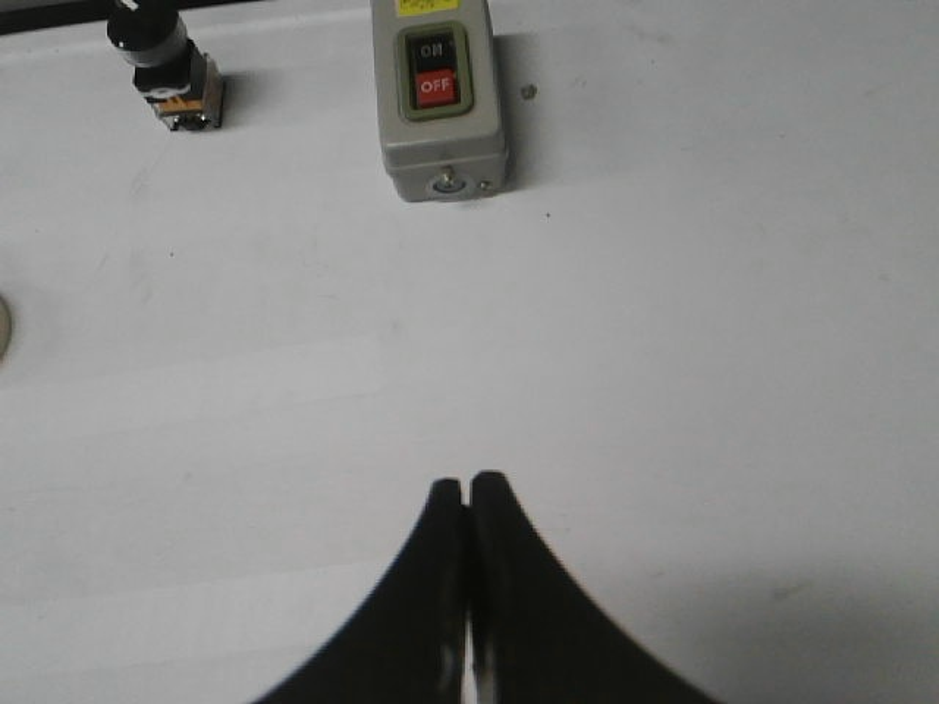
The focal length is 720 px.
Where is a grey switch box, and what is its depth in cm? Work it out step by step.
Position in the image: (445, 150)
Edge pixels: (377, 102), (498, 94)
Size in the image = sqrt((498 - 377)^2 + (102 - 94)^2) = 121 px
True size ≈ 5.8 cm
Distance from the camera = focal length * true size / size in the image = 720 * 5.8 / 121 = 34.5 cm
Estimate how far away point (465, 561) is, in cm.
9.0
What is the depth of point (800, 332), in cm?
33.6
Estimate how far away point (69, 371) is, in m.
0.358
